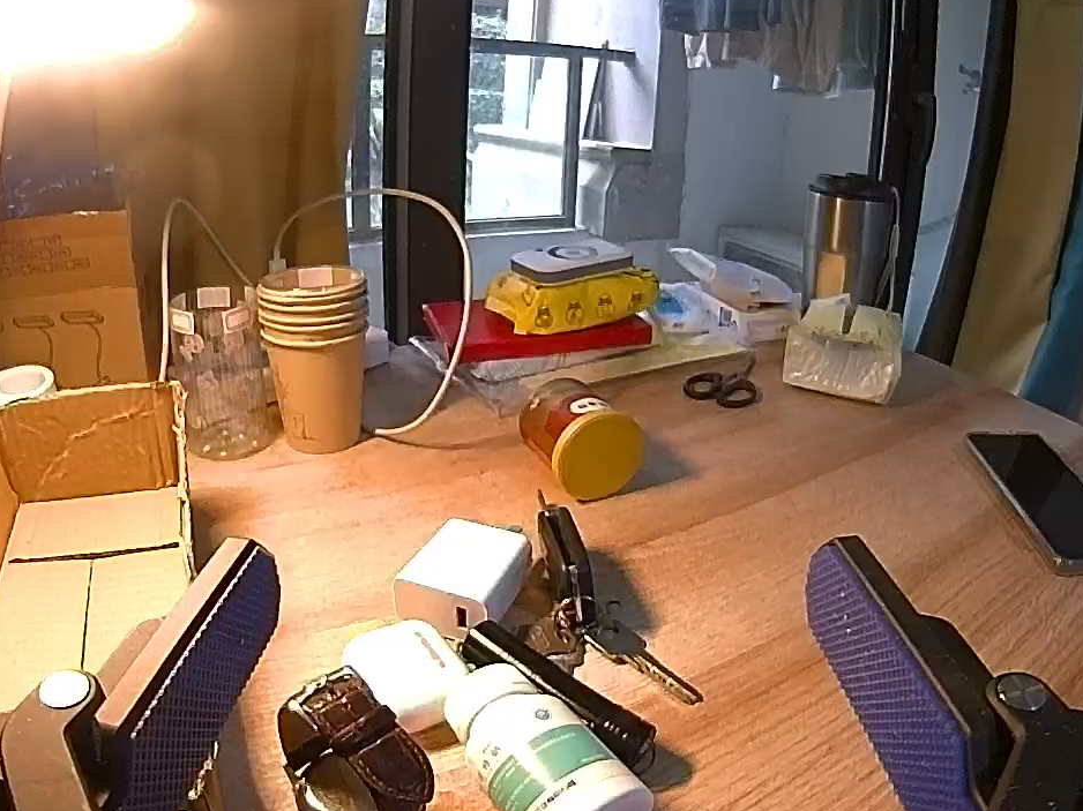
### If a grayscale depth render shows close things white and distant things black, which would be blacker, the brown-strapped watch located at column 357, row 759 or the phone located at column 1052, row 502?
the phone

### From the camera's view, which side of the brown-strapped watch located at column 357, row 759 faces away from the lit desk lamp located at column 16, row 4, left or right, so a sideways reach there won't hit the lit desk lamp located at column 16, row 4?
right

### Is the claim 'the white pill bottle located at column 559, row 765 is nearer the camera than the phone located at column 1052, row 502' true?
yes

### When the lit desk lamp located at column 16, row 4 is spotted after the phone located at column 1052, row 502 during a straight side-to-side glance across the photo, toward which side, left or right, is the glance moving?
left

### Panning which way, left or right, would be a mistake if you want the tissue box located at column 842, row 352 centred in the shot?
left

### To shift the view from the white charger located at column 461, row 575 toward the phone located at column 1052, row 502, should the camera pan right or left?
right

